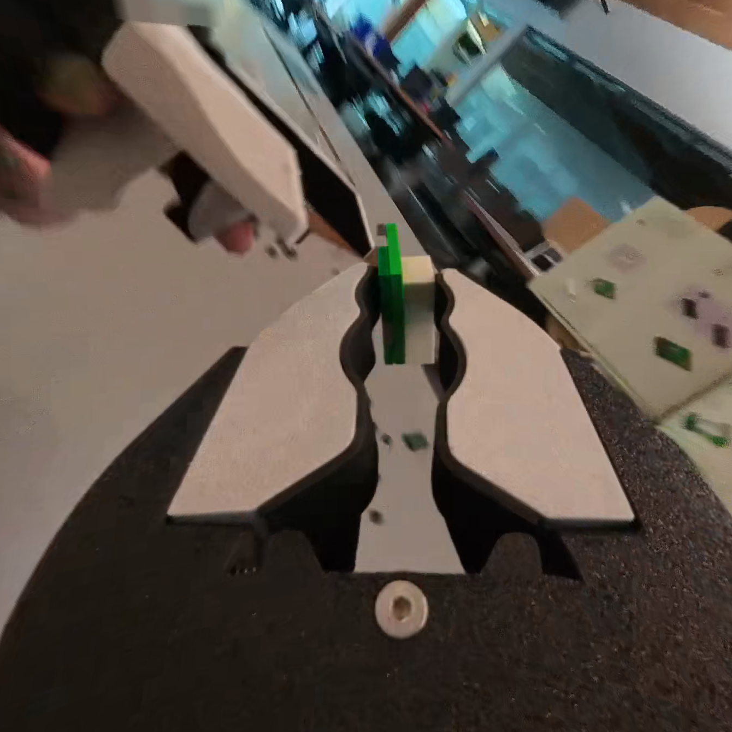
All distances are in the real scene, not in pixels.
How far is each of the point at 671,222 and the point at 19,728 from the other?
1.823 ft

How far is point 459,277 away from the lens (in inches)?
4.54

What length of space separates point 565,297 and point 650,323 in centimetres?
8.6

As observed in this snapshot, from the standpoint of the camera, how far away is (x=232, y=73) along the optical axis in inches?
5.69

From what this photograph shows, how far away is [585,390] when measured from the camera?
0.269ft

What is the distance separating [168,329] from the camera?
1.000 ft

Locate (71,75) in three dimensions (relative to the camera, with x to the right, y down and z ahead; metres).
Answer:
(-0.069, -0.070, 0.102)

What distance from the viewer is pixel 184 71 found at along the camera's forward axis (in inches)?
3.59

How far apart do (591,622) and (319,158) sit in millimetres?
150

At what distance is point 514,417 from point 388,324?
5.5 cm

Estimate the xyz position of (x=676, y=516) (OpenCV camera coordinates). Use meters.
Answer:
(0.045, 0.021, 0.063)

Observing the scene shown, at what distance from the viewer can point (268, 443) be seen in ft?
0.254

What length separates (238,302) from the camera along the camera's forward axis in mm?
373

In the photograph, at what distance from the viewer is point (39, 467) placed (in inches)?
8.26

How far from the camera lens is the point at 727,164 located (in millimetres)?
3228

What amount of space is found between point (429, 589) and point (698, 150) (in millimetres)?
4820

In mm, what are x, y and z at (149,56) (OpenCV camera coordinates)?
(-46, -67, 90)

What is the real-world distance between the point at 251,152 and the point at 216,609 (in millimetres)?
87
